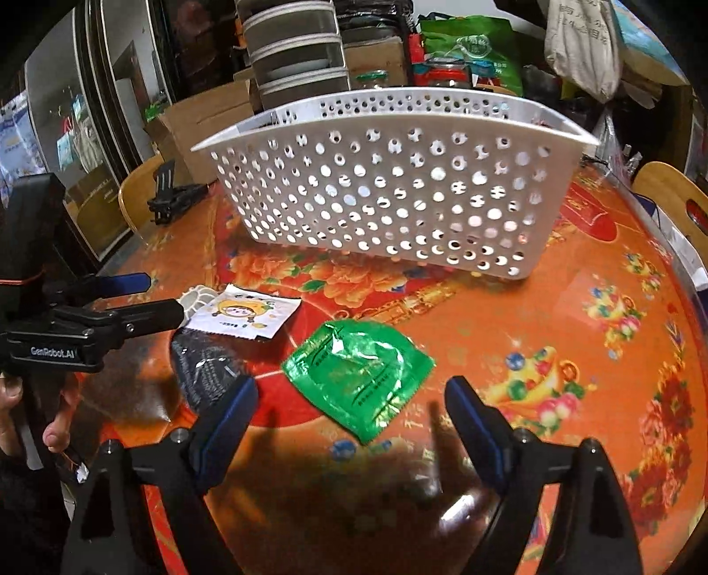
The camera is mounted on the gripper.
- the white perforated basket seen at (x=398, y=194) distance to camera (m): 0.16
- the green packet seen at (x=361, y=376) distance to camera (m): 0.15
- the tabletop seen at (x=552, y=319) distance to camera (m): 0.16
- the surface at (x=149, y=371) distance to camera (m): 0.19
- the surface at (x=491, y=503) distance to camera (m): 0.10
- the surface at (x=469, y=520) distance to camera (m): 0.09
